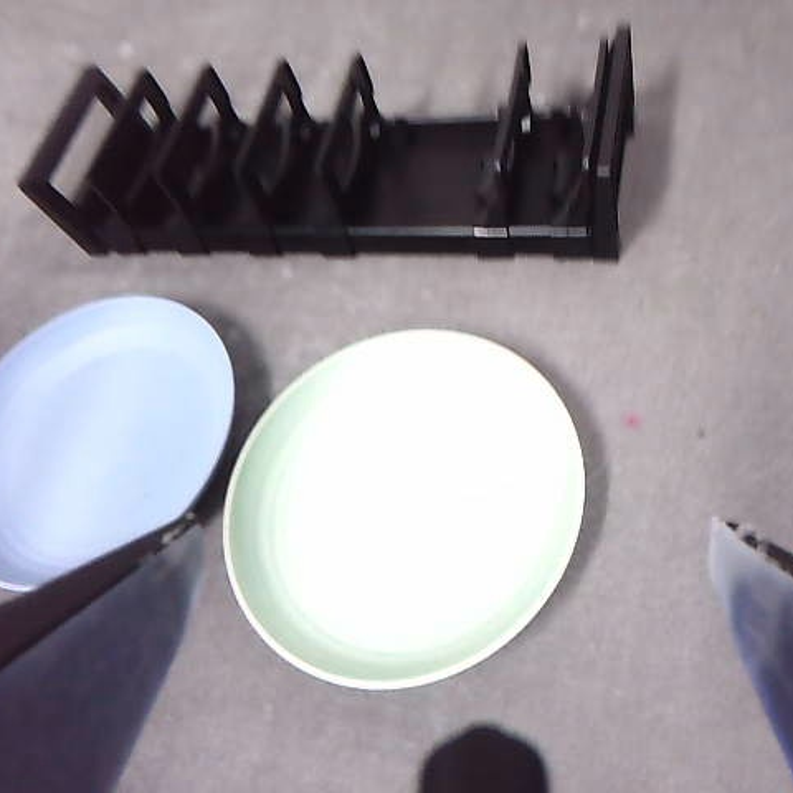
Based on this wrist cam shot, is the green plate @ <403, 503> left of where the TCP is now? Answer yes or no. yes
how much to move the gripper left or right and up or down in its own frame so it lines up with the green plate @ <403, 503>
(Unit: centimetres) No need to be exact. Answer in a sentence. Aligning the claw with the green plate @ <403, 503> in gripper coordinates takes 4cm to the left and 14cm down.
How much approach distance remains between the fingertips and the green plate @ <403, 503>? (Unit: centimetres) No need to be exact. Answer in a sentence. Along the tool axis, the green plate @ <403, 503> sits beyond the tool tip by 26cm.
